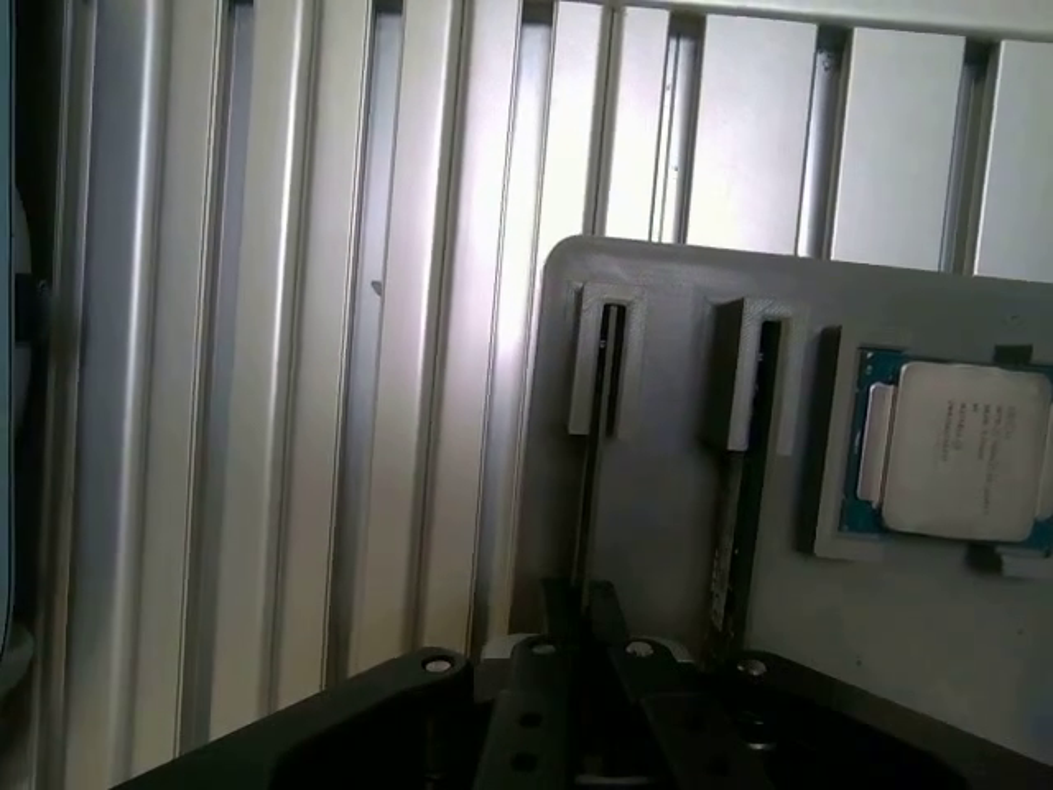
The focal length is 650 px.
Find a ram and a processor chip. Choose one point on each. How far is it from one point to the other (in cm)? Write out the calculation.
Ram: at (593, 443), depth: about 16.5 cm
Processor chip: at (955, 446), depth: about 15.5 cm
Gap across the image: about 8.7 cm
Depth gap = 16.5 - 15.5 = 1.0 cm
Straight-line distance = sqrt(gap across the image^2 + depth gap^2) = sqrt(8.7^2 + 1.0^2) = 8.8 cm
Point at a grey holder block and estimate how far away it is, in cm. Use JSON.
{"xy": [660, 543], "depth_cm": 17.0}
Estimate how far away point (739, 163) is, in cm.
17.2
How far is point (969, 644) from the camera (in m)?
0.170
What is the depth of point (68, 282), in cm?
17.4
